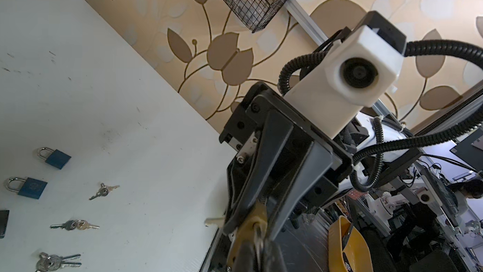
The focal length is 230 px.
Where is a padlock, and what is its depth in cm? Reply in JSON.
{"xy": [57, 159], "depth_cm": 38.1}
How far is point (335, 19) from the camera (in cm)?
63.4
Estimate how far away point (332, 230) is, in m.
0.84
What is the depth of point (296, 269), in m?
0.62
